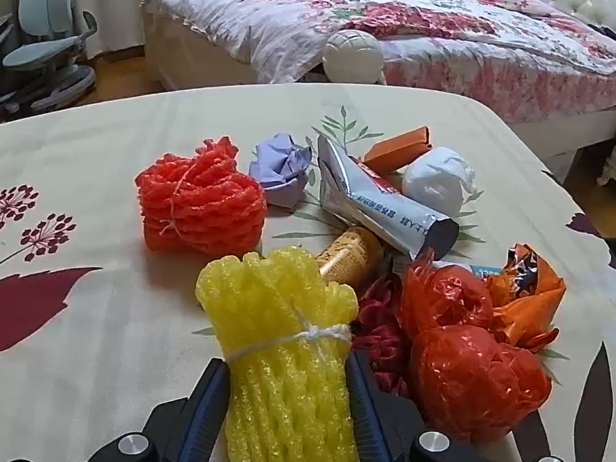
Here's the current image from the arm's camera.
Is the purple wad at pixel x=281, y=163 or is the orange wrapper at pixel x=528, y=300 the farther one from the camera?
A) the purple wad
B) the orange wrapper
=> A
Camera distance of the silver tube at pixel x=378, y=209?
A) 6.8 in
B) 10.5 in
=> A
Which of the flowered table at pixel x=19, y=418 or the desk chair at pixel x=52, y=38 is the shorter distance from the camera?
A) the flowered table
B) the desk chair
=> A
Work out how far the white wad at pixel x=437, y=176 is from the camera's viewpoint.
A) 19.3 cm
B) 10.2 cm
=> A
